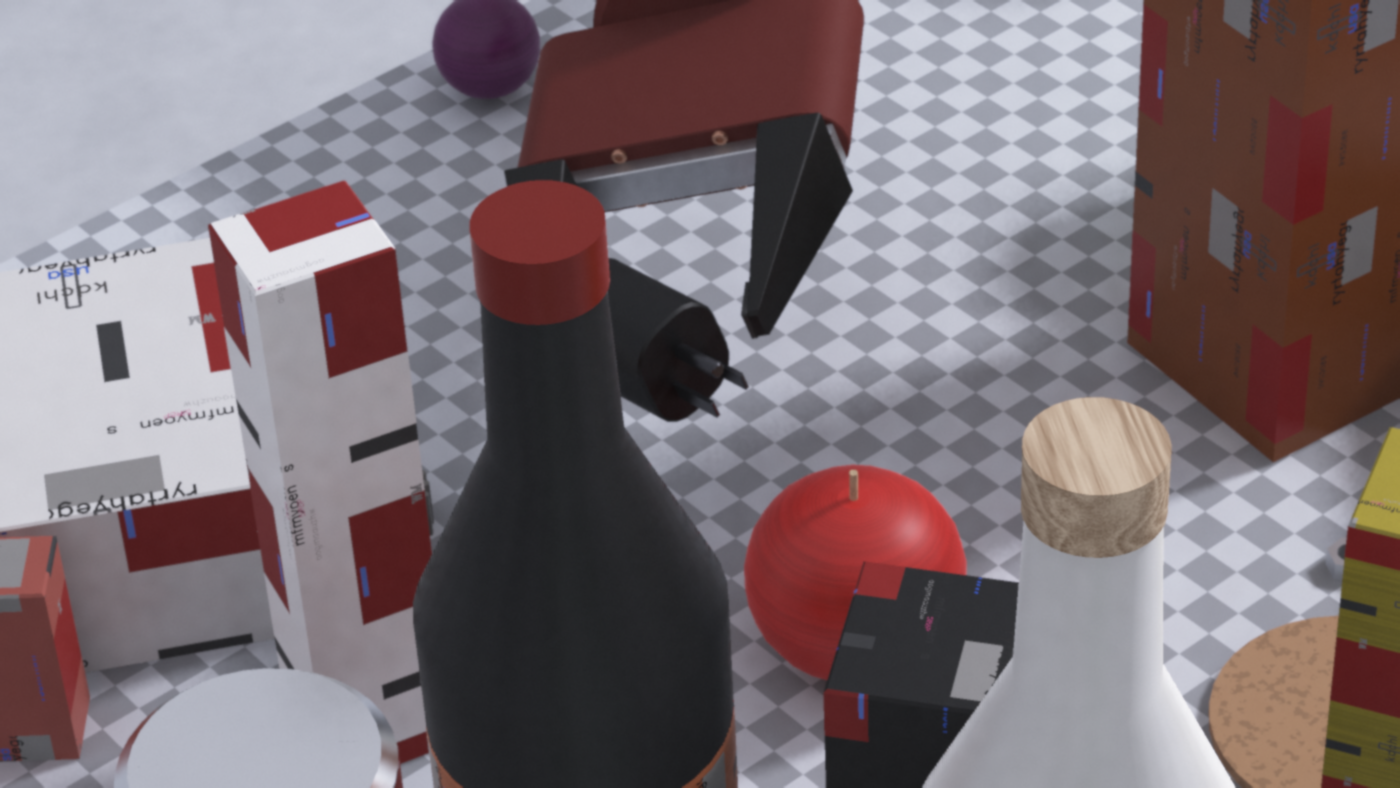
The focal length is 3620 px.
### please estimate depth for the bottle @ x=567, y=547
Around 83 cm.

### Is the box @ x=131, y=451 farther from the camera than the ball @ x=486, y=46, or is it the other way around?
The ball, I'd say.

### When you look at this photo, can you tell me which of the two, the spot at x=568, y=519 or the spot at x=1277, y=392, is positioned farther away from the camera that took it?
It would be the spot at x=1277, y=392.

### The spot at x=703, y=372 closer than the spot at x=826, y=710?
no

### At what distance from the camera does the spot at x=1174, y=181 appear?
I'd estimate 116 cm.

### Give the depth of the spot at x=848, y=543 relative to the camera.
It's 107 cm away.

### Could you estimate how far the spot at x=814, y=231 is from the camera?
I'd estimate 112 cm.

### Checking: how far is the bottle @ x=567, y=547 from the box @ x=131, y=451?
About 31 cm.

